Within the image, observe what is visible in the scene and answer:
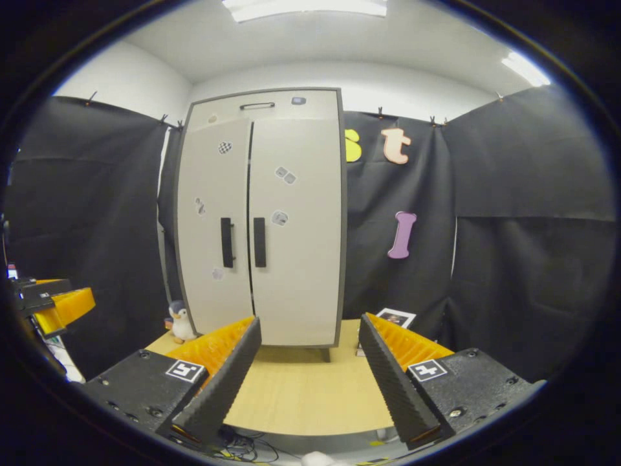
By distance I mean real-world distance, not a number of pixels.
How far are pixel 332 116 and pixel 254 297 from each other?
643 mm

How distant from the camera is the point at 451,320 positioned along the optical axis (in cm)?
97.3

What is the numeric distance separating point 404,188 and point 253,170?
3.083 ft

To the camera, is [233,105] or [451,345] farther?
[451,345]

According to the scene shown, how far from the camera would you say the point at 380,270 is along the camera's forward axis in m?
1.126

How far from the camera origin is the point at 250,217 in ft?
1.657

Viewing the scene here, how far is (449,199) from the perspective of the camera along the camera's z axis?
3.442ft

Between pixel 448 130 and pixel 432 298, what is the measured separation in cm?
127.1

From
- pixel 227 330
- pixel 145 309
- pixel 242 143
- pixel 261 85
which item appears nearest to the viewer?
pixel 227 330

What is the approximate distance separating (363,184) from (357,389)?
3.582 ft

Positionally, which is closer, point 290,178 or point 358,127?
point 290,178

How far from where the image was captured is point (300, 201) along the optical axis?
52.3 centimetres

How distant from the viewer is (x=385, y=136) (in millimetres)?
1095

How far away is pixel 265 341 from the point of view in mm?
548

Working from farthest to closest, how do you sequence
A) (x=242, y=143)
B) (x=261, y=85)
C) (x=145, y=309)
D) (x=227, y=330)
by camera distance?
(x=261, y=85)
(x=145, y=309)
(x=242, y=143)
(x=227, y=330)

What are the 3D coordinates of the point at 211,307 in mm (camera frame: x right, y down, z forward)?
(-303, 256, 543)

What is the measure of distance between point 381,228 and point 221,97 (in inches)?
41.49

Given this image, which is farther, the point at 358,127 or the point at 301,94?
the point at 358,127

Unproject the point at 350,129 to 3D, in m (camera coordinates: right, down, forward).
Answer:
(0.246, -0.712, 1.087)

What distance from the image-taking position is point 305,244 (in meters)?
0.537

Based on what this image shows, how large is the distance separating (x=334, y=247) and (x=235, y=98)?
2.094ft

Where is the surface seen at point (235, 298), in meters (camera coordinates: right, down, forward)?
(-0.214, 0.213, 0.539)

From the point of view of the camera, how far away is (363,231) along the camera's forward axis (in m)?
1.124
